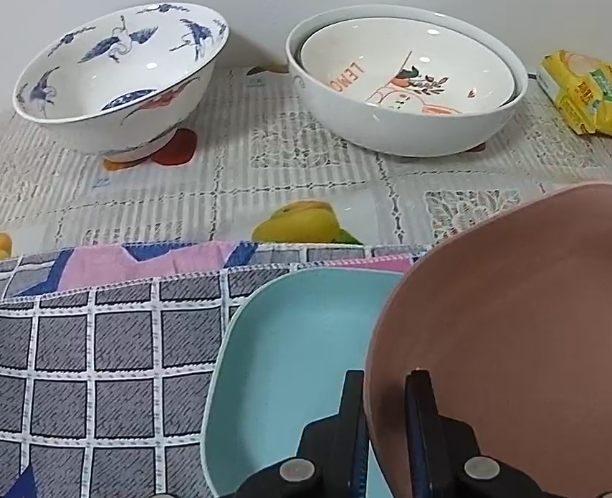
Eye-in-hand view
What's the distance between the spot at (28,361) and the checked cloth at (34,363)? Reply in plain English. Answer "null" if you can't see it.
They're about 0.005 meters apart.
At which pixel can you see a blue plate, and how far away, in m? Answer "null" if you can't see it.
(292,349), 0.223 meters
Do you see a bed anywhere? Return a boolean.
False
